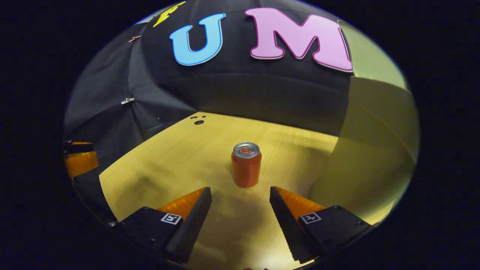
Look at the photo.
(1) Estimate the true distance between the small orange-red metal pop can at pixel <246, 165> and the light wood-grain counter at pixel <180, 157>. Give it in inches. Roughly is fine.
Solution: My estimate is 11 inches.
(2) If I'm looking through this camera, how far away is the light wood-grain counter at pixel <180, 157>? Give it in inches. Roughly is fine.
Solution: 15 inches, roughly.
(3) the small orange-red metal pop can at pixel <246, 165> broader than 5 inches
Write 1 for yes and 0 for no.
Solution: 0
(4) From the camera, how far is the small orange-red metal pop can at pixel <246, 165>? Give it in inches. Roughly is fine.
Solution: Roughly 9 inches.
